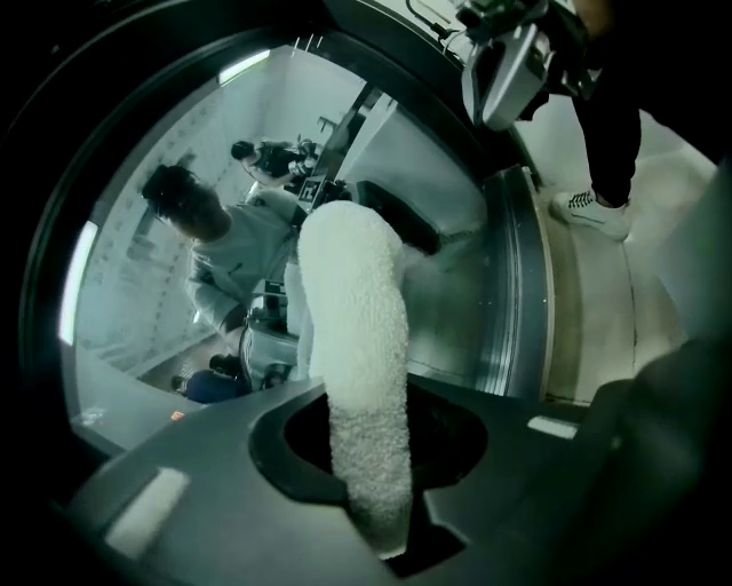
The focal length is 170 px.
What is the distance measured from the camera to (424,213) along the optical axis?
68.1cm

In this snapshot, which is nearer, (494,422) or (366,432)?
(494,422)

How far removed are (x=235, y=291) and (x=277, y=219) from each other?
0.274 meters

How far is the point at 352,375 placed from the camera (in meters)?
0.066

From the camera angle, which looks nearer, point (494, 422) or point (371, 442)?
point (494, 422)

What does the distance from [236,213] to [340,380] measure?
61.0 centimetres

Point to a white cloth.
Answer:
[352, 333]

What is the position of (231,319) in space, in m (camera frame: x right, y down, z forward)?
(-0.363, 0.081, 0.392)

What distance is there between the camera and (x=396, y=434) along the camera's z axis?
6.0 centimetres

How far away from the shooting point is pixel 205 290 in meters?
0.383

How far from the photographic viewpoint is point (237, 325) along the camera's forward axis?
397 millimetres

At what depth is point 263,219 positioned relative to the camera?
1.615 feet

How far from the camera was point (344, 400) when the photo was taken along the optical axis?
6.4 cm

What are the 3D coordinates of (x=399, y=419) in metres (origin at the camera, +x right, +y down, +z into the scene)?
(0.014, 0.055, 0.062)

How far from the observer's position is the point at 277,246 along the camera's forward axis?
1.674 feet

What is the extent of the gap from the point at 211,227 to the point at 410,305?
31.66 inches

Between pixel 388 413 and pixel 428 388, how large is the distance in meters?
0.019
